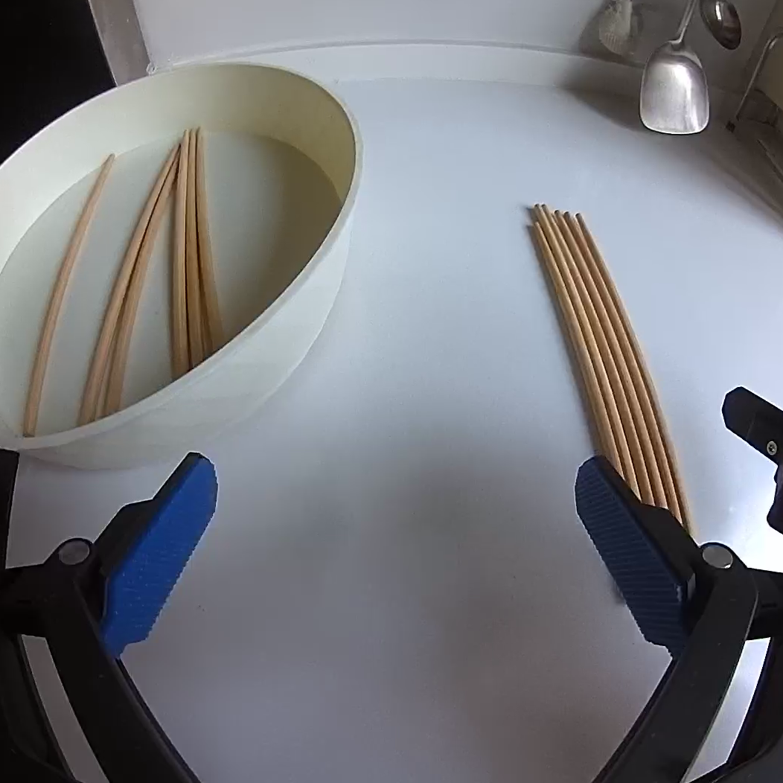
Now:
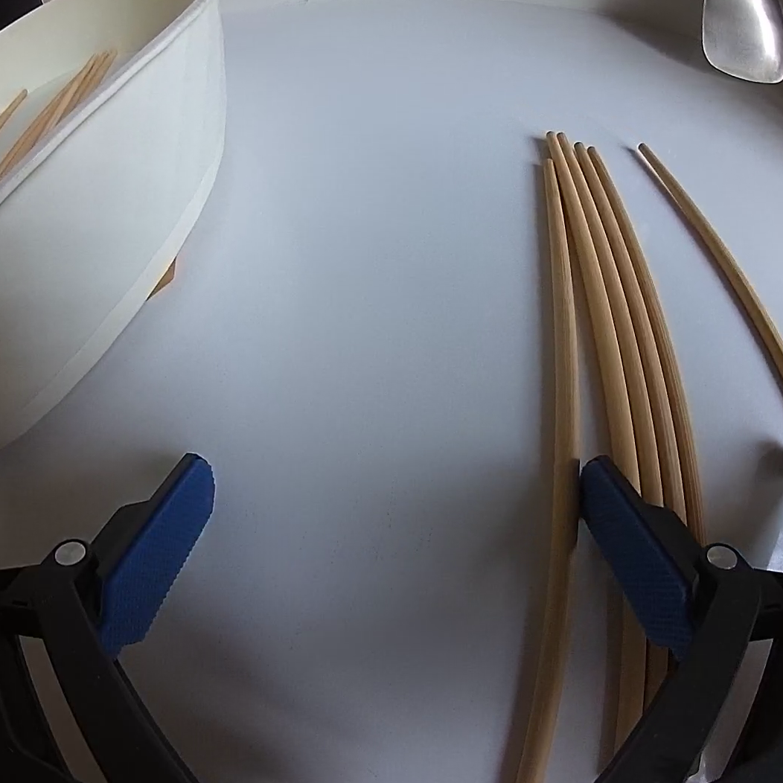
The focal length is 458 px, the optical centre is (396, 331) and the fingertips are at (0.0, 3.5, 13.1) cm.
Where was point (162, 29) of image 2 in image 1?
[249, 117]
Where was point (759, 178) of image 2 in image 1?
[680, 218]
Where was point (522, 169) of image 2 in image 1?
[520, 230]
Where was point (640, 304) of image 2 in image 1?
[621, 331]
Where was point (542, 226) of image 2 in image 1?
[540, 271]
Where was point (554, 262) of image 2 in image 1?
[550, 300]
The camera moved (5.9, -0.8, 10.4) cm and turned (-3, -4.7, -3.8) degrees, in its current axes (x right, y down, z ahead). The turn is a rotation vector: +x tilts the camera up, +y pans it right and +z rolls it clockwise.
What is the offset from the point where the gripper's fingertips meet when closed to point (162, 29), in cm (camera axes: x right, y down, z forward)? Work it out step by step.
Match in image 1: (249, 117)
Lens distortion: too large to triangulate
Depth by eye ≈ 18.9 cm
Right of the camera ≈ -13.1 cm
Down from the camera ≈ -16.8 cm
Offset = (right, down, depth) − fingertips = (-13.1, -16.8, 18.9) − (0.0, 3.5, 13.1) = (-13.1, -20.3, 5.8) cm
Between the fingers? no
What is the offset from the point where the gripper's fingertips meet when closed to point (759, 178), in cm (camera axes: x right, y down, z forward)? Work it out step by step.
Match in image 1: (680, 218)
Lens distortion: too large to triangulate
Depth by eye ≈ 18.0 cm
Right of the camera ≈ 19.7 cm
Down from the camera ≈ -8.3 cm
Offset = (right, down, depth) − fingertips = (19.7, -8.3, 18.0) − (0.0, 3.5, 13.1) = (19.7, -11.8, 4.9) cm
Between the fingers? no
